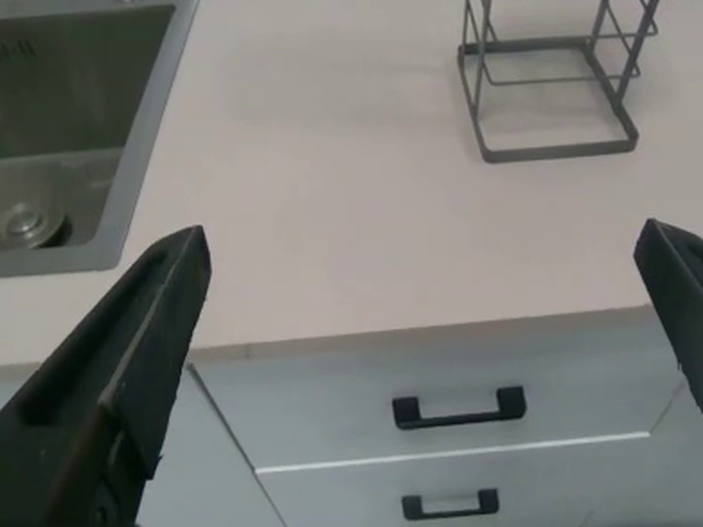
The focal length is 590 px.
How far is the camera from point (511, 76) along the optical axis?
537 mm

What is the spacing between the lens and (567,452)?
58.7cm

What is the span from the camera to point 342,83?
553 mm

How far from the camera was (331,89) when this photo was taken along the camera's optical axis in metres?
0.548

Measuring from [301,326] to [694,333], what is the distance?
283 millimetres

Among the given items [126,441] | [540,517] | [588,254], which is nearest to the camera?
[126,441]

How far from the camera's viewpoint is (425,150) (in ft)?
1.565

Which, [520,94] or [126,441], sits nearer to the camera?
[126,441]

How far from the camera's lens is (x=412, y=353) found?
16.50 inches

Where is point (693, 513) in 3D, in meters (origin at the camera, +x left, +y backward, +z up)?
(-0.469, -0.778, -0.343)

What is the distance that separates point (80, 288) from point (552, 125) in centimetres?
38.3

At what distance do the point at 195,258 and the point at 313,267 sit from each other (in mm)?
276

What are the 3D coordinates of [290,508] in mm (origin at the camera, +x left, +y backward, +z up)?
(68, -666, -275)

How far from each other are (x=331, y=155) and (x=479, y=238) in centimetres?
14.4

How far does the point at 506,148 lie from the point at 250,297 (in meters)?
0.236

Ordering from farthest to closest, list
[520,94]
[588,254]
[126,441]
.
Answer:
1. [520,94]
2. [588,254]
3. [126,441]

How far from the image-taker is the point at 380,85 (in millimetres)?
546

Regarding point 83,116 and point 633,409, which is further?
point 83,116

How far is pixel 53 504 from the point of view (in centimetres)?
7.0

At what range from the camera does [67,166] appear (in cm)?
82.5

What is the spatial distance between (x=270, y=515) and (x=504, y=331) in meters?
0.442

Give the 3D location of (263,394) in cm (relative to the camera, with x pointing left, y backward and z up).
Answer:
(6.6, -45.2, -9.9)
